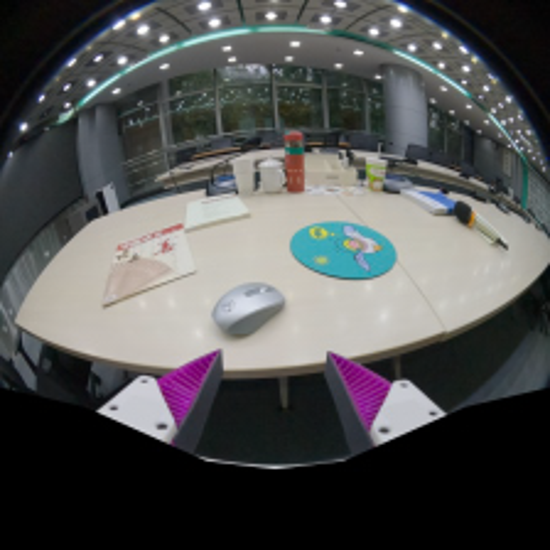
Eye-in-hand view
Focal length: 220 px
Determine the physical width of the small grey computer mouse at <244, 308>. About 61 mm.
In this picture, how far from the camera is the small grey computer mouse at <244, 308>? About 258 mm.
